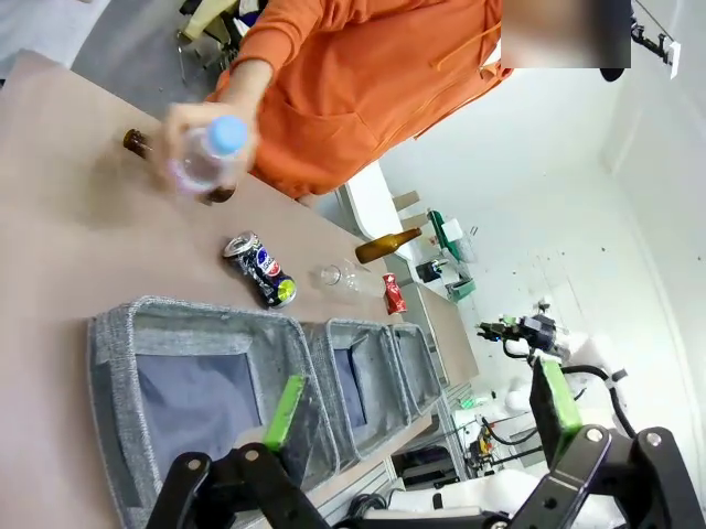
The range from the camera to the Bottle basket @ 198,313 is 38.8 centimeters.
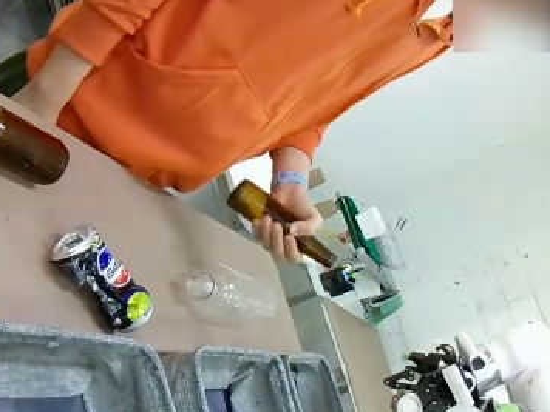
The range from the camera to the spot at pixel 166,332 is 73.3 centimeters.
